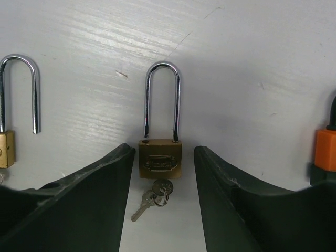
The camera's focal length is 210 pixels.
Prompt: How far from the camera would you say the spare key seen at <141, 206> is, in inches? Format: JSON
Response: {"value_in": 6.4}

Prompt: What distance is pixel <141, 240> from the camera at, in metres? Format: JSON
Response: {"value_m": 0.171}

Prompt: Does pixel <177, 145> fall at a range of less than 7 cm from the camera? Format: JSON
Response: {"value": false}

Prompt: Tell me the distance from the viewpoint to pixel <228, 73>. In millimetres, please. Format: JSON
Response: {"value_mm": 141}

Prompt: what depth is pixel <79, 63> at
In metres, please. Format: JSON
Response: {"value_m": 0.138}

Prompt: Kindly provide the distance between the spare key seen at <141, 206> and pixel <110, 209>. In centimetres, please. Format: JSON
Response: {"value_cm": 6.7}

